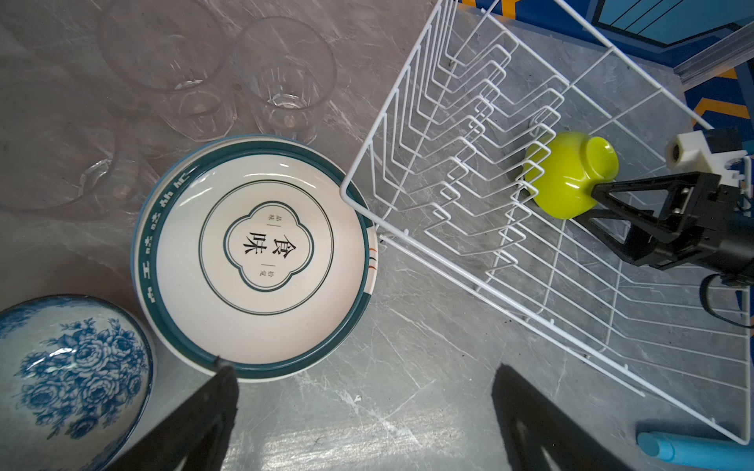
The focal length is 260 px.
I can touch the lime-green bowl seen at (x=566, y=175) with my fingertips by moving 0.243 m to the right, 0.002 m up and 0.246 m forward.
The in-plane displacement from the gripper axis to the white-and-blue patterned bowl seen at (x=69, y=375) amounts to 0.239 m to the left and 0.105 m down.
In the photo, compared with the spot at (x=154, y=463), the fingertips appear higher.
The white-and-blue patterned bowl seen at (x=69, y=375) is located 0.274 m from the end effector's fingertips.
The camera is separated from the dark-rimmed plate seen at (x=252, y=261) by 0.240 m.
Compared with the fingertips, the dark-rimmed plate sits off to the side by 0.102 m to the left.
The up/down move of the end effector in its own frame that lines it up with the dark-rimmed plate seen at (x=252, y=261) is 0.043 m down.
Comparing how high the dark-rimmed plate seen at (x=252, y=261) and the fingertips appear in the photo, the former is higher.
